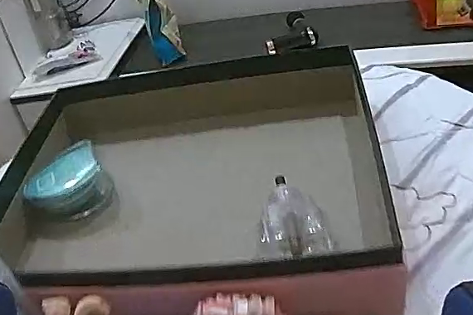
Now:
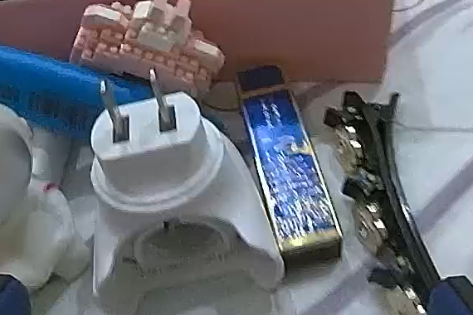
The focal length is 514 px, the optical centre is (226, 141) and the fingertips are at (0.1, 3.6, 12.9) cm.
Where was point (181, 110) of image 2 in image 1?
out of view
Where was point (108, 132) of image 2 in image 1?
out of view
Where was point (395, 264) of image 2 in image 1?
out of view
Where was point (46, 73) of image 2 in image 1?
out of view
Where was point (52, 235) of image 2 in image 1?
out of view
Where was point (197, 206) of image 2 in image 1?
out of view
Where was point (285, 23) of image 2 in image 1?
[334, 294]
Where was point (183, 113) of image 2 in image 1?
out of view
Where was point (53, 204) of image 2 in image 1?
out of view
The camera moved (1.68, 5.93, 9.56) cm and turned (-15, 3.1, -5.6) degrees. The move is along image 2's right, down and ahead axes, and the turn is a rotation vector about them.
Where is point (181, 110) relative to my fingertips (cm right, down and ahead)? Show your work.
Same point in image 1: out of view, so can't triangulate
Estimated depth ~ 13.3 cm
Right of the camera = (x - centre x) * depth / focal length = (181 - 226) * 13.3 / 514 = -1.2 cm
Down from the camera = (y - centre y) * depth / focal length = (110 - 141) * 13.3 / 514 = -0.8 cm
Offset = (right, down, depth) - fingertips = (-1.2, -0.8, 13.3) - (0.1, 3.6, 12.9) = (-1.3, -4.4, 0.4) cm
If I closed now, would that point be between the fingertips? no
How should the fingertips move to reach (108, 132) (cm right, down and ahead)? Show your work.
Same point in image 1: out of view, so can't triangulate
Estimated depth ~ 13.2 cm
Right of the camera = (x - centre x) * depth / focal length = (108 - 226) * 13.2 / 514 = -3.0 cm
Down from the camera = (y - centre y) * depth / focal length = (132 - 141) * 13.2 / 514 = -0.2 cm
Offset = (right, down, depth) - fingertips = (-3.0, -0.2, 13.2) - (0.1, 3.6, 12.9) = (-3.1, -3.8, 0.3) cm
If I closed now, would that point be between the fingertips? no
